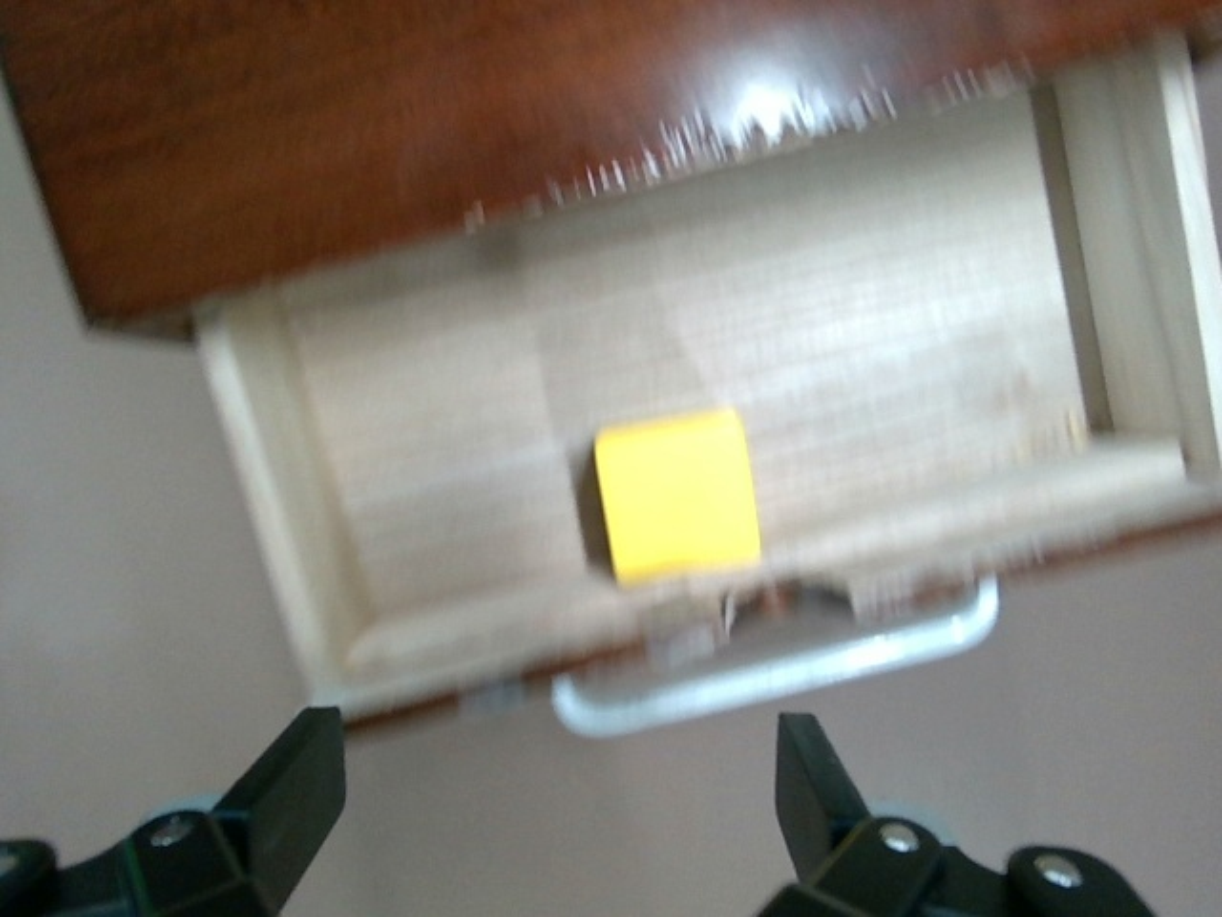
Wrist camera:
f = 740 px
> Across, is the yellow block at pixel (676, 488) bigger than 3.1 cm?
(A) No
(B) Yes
B
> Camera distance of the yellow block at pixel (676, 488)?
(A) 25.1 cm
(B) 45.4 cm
A
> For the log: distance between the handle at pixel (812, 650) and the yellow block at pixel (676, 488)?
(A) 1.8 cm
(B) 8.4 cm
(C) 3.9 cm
B
